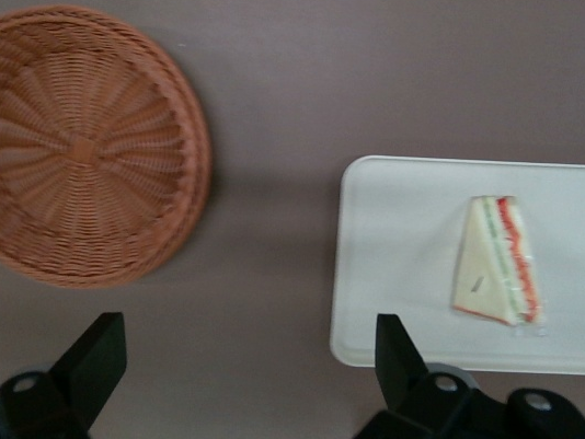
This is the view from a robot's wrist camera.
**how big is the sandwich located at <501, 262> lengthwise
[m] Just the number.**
0.152

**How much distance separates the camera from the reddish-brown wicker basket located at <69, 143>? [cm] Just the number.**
47.4

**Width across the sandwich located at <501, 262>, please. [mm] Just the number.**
84

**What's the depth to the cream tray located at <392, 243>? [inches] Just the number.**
19.8

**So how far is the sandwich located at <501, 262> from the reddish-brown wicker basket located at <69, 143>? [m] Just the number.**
0.519

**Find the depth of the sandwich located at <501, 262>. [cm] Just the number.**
50.4

